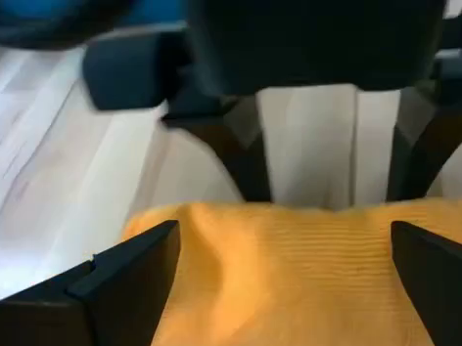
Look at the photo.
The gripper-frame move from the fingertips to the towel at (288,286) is 0 centimetres to the right, 2 centimetres down and 0 centimetres back.
